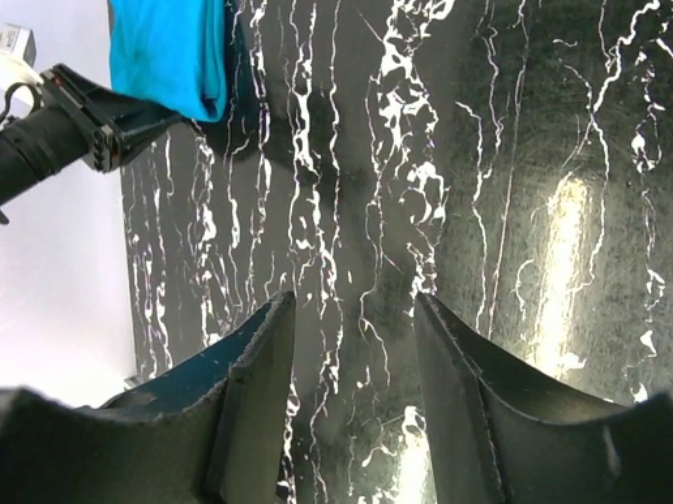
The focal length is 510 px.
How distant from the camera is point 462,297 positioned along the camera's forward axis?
349mm

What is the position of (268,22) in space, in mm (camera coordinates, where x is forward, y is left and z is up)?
(442, 60, 201)

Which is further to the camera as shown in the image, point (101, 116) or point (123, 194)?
point (123, 194)

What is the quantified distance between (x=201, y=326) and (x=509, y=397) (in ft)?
1.955

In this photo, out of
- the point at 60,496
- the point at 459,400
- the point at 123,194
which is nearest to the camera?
the point at 60,496

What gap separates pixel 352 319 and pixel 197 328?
0.927 feet

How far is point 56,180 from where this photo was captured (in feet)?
2.318

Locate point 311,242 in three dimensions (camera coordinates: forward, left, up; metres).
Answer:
(0.455, 0.022, 0.008)

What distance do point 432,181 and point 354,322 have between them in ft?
0.477

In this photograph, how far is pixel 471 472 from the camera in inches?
3.12

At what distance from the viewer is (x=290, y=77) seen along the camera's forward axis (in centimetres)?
43.4

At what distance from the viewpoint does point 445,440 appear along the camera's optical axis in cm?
10.3

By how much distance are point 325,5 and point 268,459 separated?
36.5 centimetres

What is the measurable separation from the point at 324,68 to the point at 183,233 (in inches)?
12.18

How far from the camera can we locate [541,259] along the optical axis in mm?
301

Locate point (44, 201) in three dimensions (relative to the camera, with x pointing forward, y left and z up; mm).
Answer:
(705, 396, 69)

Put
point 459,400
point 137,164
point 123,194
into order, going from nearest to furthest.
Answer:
point 459,400 → point 137,164 → point 123,194

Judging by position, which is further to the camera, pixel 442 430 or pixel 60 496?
pixel 442 430

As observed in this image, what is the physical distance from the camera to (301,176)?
0.448m

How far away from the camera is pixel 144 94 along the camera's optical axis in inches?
21.33

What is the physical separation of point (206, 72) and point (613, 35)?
0.360 meters

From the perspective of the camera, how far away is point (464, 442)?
0.277 feet

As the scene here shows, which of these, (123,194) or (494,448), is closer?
(494,448)
